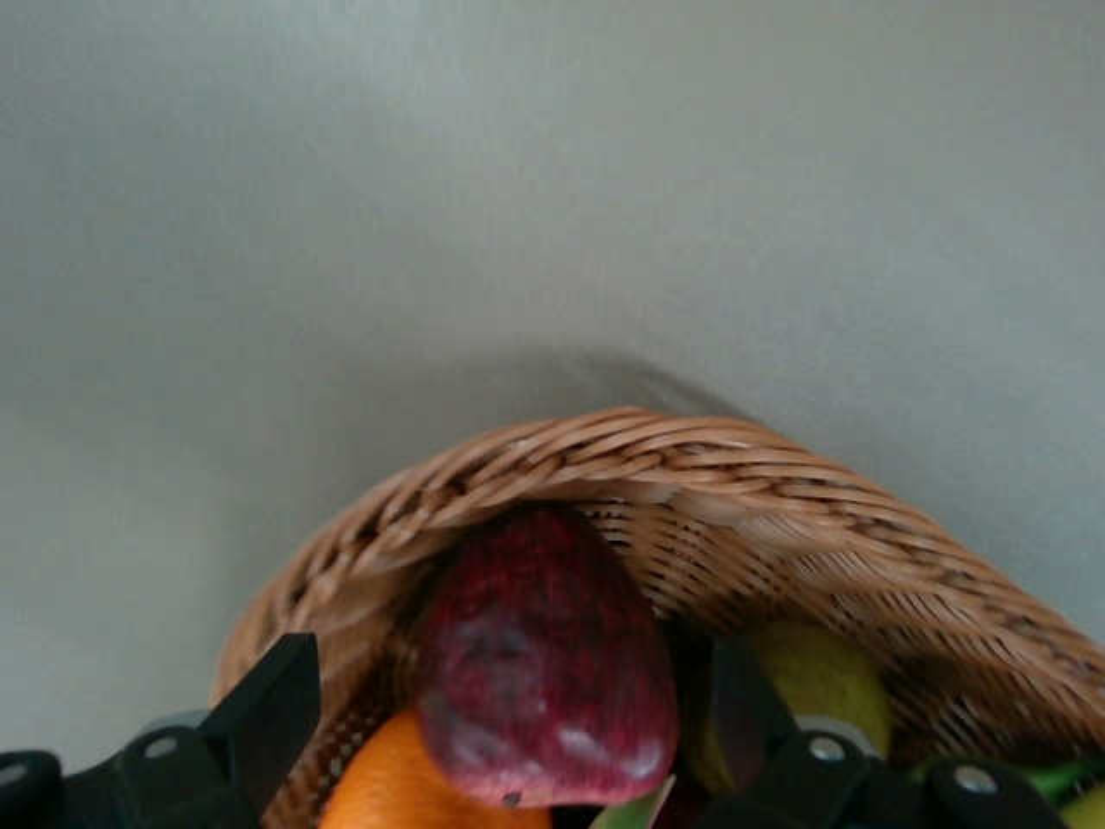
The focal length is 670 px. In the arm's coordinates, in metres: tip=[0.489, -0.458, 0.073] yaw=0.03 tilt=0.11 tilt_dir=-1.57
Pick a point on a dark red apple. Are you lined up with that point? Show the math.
Dark red apple: at (544, 665)
Spot straight below the gripper: (516, 675)
Offset right in the picture ≈ 0.007 m
Offset up in the picture ≈ 0.003 m
Picture right, in the arm's axes = (cos(yaw), sin(yaw)) = (cos(0.03), sin(0.03)) = (1.000, 0.030)
Picture up, in the arm's axes = (-sin(yaw), cos(yaw)) = (-0.030, 1.000)
Move = offset right × picture right + offset up × picture up = 0.007 × (1.000, 0.030) + 0.003 × (-0.030, 1.000) = (0.007, 0.003) m
New position = tip + move = (0.489, -0.458) + (0.007, 0.003) = (0.496, -0.455) m
Length of the move = √(0.007² + 0.003²) = 0.008 m
Lined up (within 0.02 m)? 0.008 < 0.02, so yes
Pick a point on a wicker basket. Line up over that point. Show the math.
Wicker basket: at (655, 455)
Spot straight below the gripper: (516, 675)
Offset right in the picture ≈ 0.036 m
Offset up in the picture ≈ 0.052 m
Picture right, in the arm's axes = (cos(yaw), sin(yaw)) = (cos(0.03), sin(0.03)) = (1.000, 0.030)
Picture up, in the arm's axes = (-sin(yaw), cos(yaw)) = (-0.030, 1.000)
Move = offset right × picture right + offset up × picture up = 0.036 × (1.000, 0.030) + 0.052 × (-0.030, 1.000) = (0.034, 0.053) m
New position = tip + move = (0.489, -0.458) + (0.034, 0.053) = (0.523, -0.405) m
Length of the move = √(0.034² + 0.053²) = 0.063 m
Lined up before the move (within 0.02 m)? 0.063 ≥ 0.02, so no
